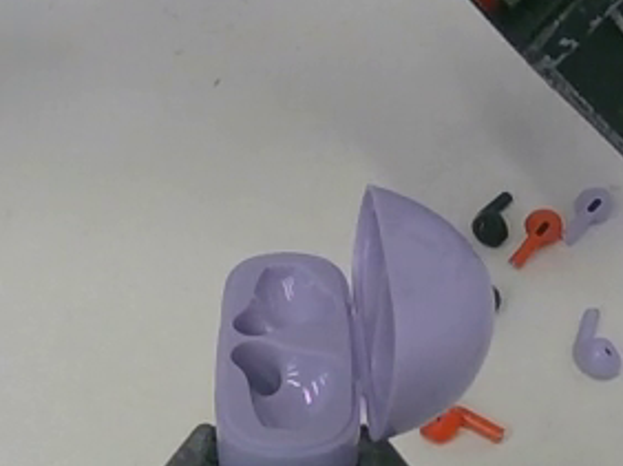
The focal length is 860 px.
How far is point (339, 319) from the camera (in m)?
0.127
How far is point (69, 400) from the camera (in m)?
0.353
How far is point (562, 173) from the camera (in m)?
0.404
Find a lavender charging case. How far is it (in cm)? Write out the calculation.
Pixel: (319, 358)
Opposite edges: (219, 463), (451, 226)
Size in pixels = sqrt((451 - 219)^2 + (463 - 226)^2) = 332 px
Actual size: about 4.7 cm
Distance = focal length * actual size / size in pixels = 860 * 4.7 / 332 = 12.2 cm
